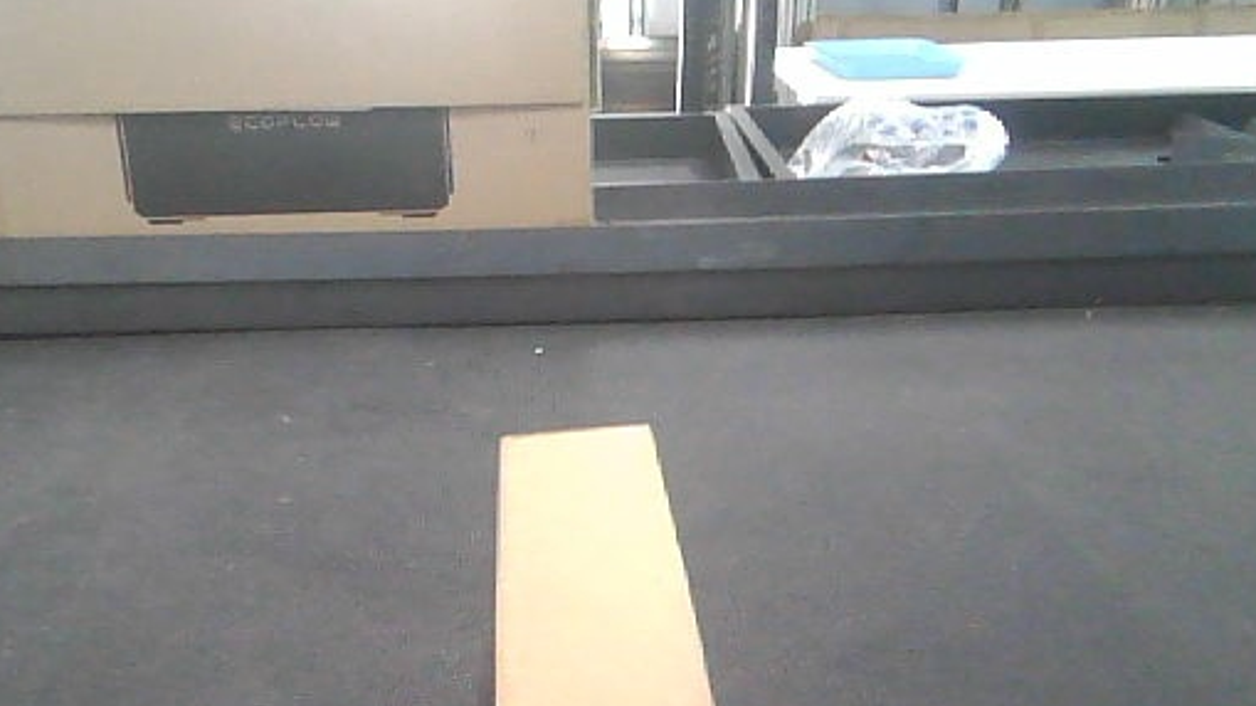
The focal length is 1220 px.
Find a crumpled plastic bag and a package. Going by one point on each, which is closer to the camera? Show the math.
Crumpled plastic bag: at (904, 137), depth ≈ 160.1 cm
Package: at (590, 593), depth ≈ 33.8 cm
Compare the depths: 33.8 < 160.1
Answer: package
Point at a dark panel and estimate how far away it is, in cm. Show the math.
Location: (275, 124)
Opposite edges: (123, 169), (449, 160)
Span in pixels = √((449 − 123)² + (169 − 160)²) = 326 px
Actual span ≈ 24.2 cm
Depth = focal length × actual span / span in pixels = 1220 × 24.2 / 326 = 90.6 cm
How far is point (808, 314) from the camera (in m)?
0.954
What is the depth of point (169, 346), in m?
0.935
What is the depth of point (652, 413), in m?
0.800
